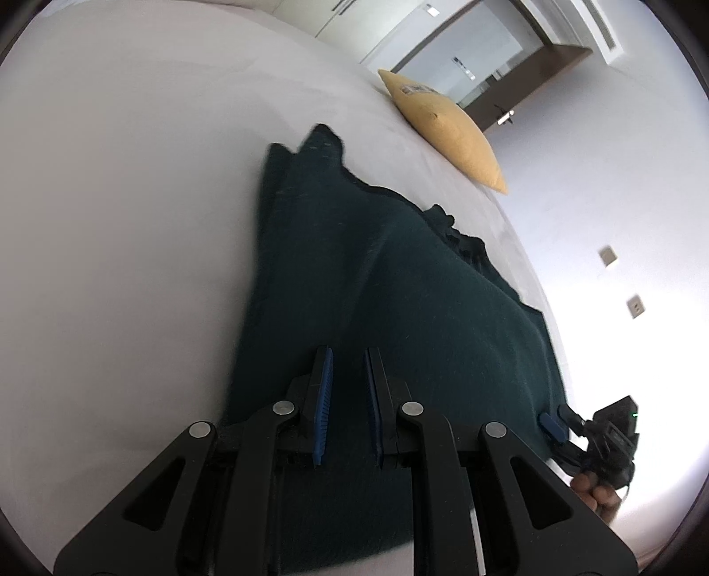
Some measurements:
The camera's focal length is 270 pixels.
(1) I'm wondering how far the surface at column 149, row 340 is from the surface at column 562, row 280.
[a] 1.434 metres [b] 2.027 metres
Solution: [b]
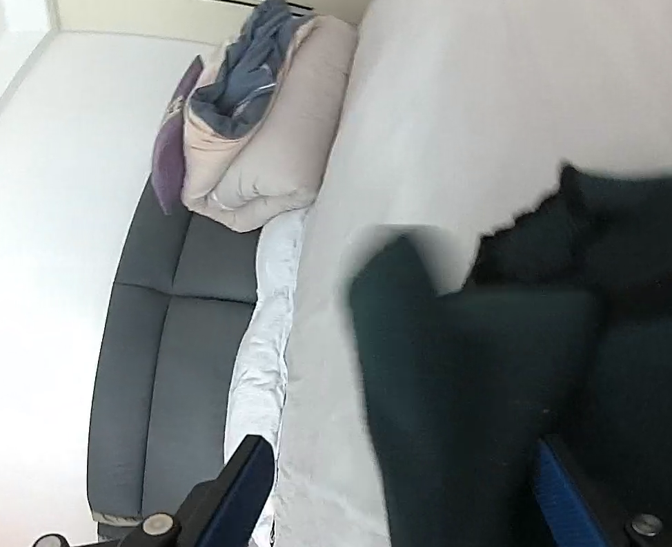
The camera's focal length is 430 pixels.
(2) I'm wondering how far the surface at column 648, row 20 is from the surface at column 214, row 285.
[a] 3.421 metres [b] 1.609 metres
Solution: [b]
